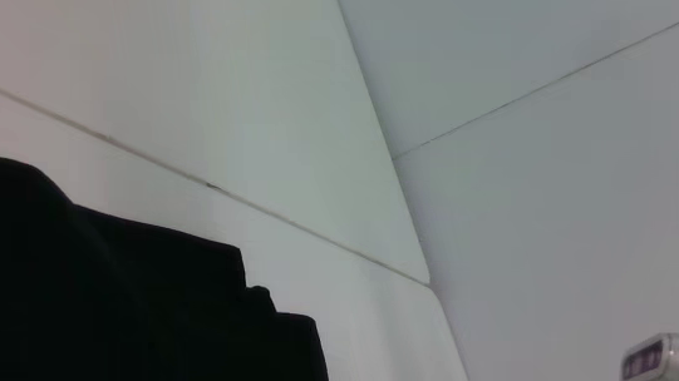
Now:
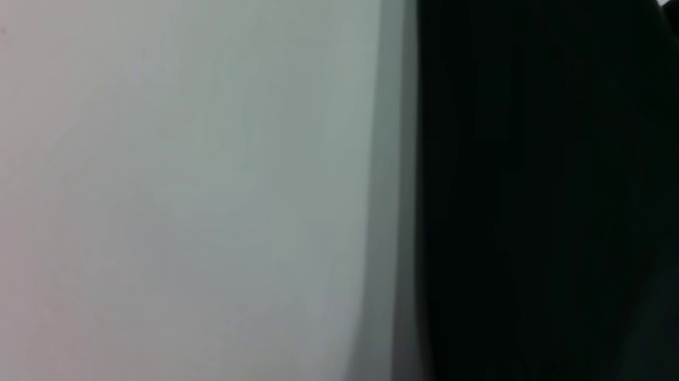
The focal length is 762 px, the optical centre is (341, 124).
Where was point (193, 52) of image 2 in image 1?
out of view
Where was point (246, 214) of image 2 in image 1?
out of view
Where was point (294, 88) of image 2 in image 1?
out of view
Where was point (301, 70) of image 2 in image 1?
out of view
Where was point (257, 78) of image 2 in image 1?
out of view
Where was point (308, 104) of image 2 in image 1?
out of view
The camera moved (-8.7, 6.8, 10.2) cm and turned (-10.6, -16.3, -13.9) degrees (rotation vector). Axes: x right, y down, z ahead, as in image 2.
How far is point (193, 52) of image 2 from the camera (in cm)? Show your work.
Match in image 1: out of view, so can't triangulate
Estimated depth: about 15.0 cm
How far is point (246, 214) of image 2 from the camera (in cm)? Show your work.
Match in image 1: out of view, so can't triangulate
Estimated depth: about 15.5 cm
